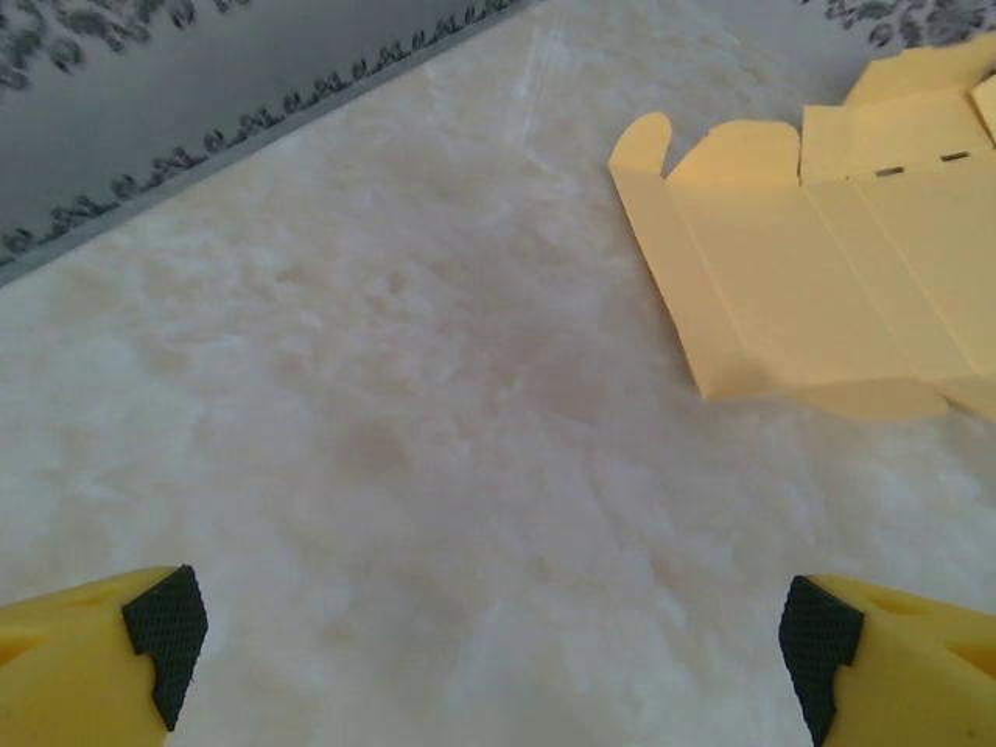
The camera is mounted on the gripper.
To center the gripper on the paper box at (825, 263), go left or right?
For the paper box at (825, 263), it's right.
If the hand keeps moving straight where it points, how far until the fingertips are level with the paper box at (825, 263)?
279 millimetres forward.
